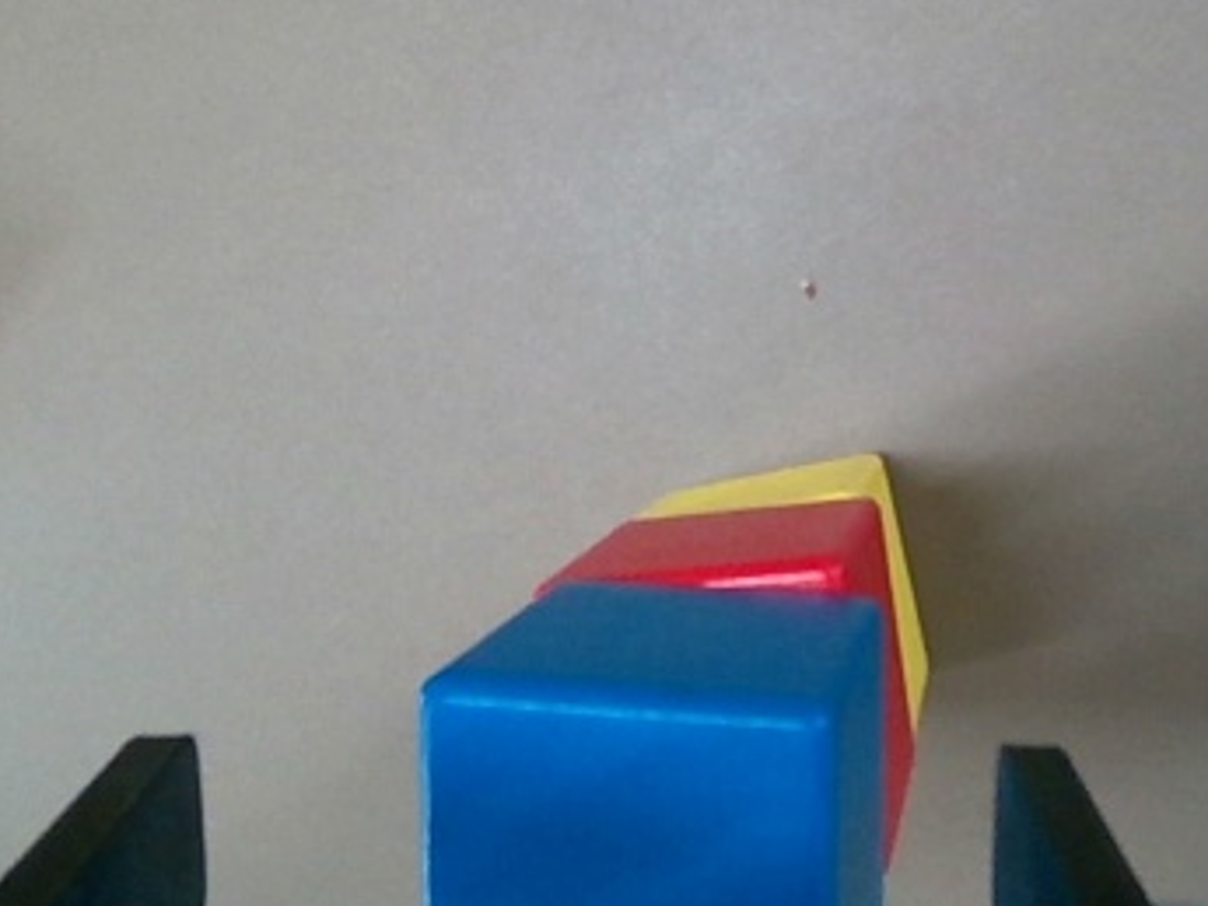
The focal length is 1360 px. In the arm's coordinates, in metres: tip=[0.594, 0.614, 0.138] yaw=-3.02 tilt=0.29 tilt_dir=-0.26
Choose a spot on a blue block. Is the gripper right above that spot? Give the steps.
Blue block: pixel (649, 757)
Going straight down, the gripper lands at: (612, 781)
Error right in the image ~ 0.008 m
Error up in the image ~ 0.007 m
Image right, in the arm's axes = (cos(yaw), sin(yaw)) = (cos(-3.02), sin(-3.02)) = (-0.993, -0.121)
Image up, in the arm's axes = (-sin(yaw), cos(yaw)) = (0.121, -0.993)
Move = error right * image right + error up * image up = 0.008 * (-0.993, -0.121) + 0.007 * (0.121, -0.993) = (-0.007, -0.008) m
Target = tip + move = (0.594, 0.614) + (-0.007, -0.008) = (0.587, 0.606) m
Length of the move = sqrt((-0.007)**2 + (-0.008)**2) = 0.011 m
Lined up (within 0.02 m)? 0.011 < 0.02, so yes
